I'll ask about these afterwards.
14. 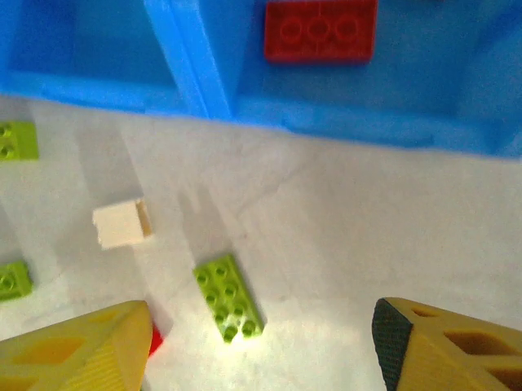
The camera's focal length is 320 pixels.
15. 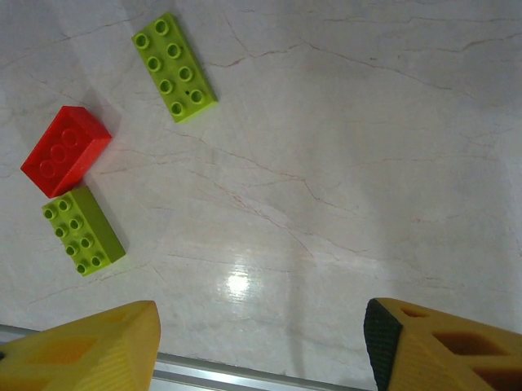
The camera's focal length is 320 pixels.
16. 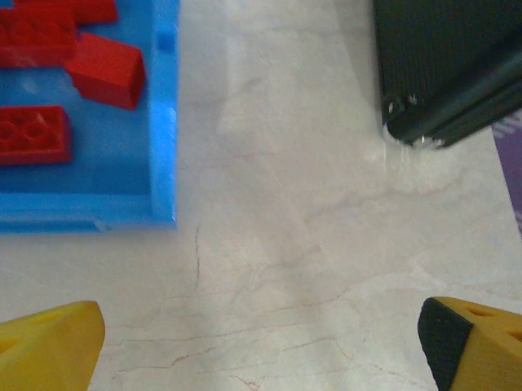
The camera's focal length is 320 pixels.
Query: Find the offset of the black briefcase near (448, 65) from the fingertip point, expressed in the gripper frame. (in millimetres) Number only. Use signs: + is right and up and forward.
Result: (+127, +57, +164)
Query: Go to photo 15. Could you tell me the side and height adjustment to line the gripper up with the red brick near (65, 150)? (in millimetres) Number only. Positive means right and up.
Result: (-138, +2)
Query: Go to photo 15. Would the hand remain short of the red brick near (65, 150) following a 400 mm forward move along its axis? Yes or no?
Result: No
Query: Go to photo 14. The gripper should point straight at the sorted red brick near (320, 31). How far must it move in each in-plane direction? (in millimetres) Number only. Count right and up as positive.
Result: (+35, +77)
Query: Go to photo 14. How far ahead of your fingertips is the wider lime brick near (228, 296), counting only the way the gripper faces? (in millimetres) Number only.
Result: 108
